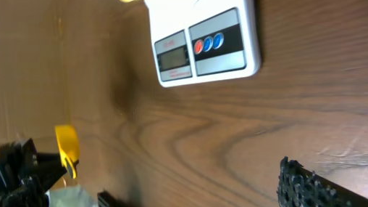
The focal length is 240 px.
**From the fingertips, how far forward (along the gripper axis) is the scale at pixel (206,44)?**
~17.4 centimetres

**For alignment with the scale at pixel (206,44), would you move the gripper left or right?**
right

